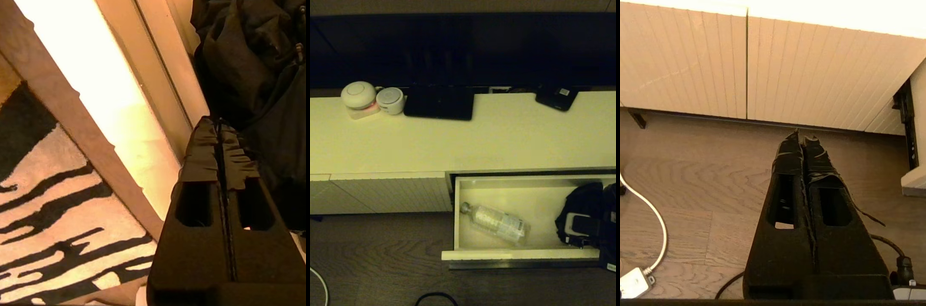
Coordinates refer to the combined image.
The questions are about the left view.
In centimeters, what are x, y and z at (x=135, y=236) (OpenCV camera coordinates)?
(-4.1, 20.3, 77.0)

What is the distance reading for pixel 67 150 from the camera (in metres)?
0.609

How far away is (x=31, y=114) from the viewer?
56.1cm

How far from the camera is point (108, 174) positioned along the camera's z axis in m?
0.652

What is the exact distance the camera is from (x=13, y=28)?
1.572 ft

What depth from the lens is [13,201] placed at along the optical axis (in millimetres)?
680

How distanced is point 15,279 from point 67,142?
1.549ft

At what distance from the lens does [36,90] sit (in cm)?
53.5

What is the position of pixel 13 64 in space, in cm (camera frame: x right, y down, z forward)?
(-21.7, -14.0, 50.8)

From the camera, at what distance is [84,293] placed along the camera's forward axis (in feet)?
2.929

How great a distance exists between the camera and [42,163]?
0.624m

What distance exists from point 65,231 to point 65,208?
0.073m

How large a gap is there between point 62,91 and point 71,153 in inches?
5.09

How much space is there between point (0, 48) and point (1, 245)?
1.548ft

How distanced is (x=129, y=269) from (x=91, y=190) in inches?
11.34

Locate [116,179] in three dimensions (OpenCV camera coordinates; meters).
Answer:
(-0.074, 0.055, 0.660)

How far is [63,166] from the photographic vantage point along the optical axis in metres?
0.631

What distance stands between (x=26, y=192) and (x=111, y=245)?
0.804 ft
